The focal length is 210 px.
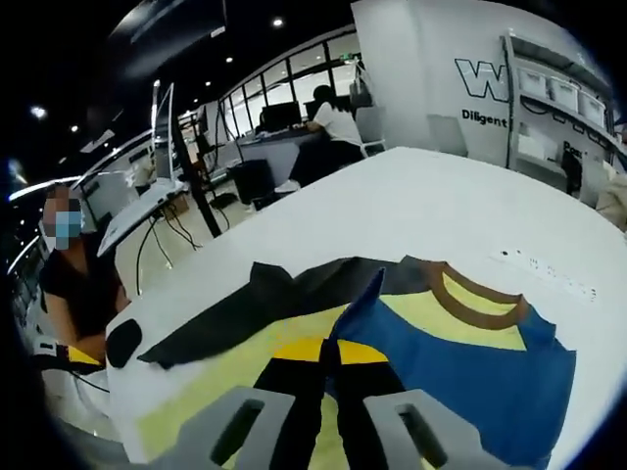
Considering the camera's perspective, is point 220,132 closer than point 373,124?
No

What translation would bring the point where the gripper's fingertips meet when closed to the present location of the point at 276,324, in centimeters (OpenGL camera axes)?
(-6.3, -3.0, -7.9)

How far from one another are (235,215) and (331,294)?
232.4cm

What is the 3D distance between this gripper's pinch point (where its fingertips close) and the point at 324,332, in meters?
0.073

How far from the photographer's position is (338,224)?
0.354 metres

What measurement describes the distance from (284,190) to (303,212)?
1.413 meters

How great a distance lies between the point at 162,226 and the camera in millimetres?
2812

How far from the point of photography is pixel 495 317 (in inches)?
6.08

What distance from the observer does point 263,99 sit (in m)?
3.674

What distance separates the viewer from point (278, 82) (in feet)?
10.415

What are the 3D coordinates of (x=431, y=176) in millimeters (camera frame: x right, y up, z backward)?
(289, 186, -486)

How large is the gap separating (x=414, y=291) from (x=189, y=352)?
275mm

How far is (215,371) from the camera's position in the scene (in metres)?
0.165

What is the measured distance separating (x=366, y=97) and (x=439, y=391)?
2398mm

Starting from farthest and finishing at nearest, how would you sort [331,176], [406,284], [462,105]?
[462,105]
[331,176]
[406,284]

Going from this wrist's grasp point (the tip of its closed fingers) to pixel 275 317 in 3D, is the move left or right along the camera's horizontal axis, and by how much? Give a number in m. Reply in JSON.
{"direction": "left", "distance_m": 0.065}

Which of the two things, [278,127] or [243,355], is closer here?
[243,355]

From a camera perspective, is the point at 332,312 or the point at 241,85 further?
the point at 241,85

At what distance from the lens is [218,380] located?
156mm

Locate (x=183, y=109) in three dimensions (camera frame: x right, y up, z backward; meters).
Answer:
(-3.947, 3.816, -3.805)

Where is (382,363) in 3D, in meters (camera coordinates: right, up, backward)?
(0.026, -0.053, -0.079)

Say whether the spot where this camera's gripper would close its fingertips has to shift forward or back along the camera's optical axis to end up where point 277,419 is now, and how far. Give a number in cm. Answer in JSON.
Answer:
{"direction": "back", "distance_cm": 8.3}

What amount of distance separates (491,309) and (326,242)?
0.248 m

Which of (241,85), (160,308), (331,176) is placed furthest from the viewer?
(241,85)

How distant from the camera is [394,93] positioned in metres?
1.656

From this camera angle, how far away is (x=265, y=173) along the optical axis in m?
2.140

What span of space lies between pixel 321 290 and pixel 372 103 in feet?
7.418
